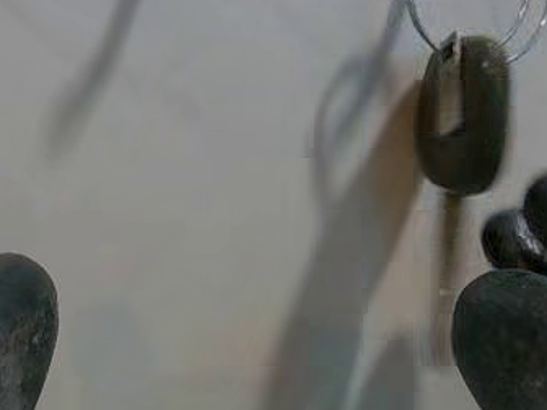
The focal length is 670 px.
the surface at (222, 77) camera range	14.2 cm
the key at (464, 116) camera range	15.9 cm
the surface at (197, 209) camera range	14.6 cm
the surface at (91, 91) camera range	13.1 cm
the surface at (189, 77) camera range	13.9 cm
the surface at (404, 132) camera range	16.5 cm
